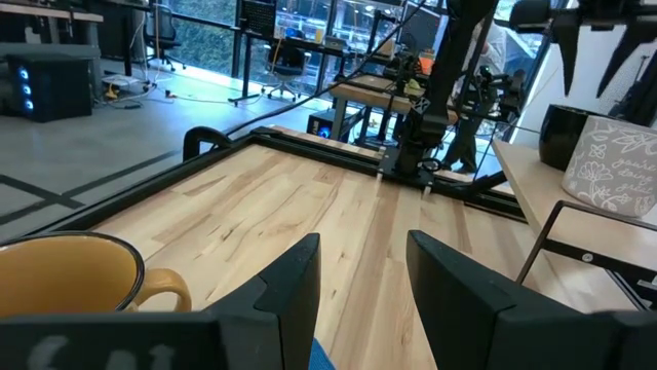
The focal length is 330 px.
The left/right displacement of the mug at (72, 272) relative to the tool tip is 0.212 meters left.
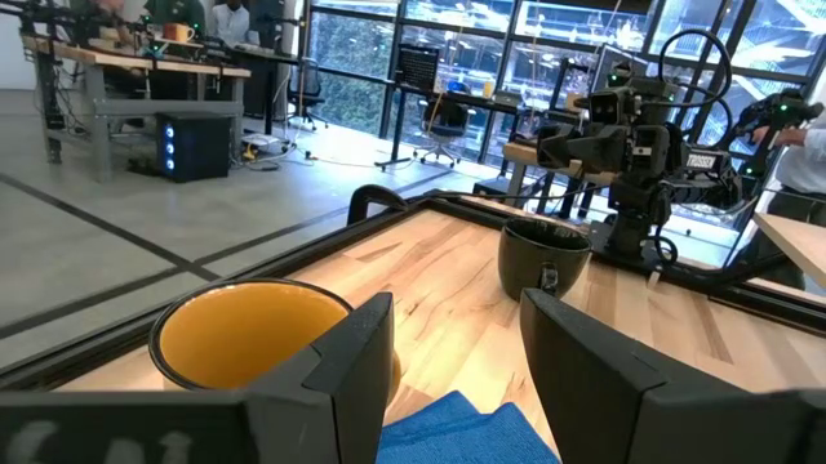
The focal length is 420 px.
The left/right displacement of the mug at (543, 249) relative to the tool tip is 0.140 meters right.
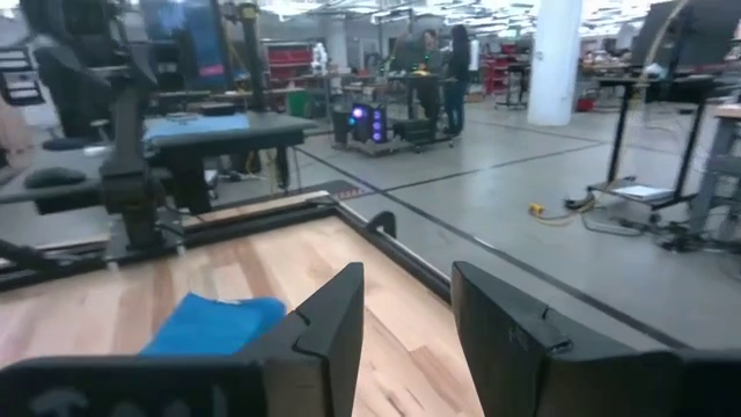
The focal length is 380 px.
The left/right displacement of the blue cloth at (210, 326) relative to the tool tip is 0.212 meters left.
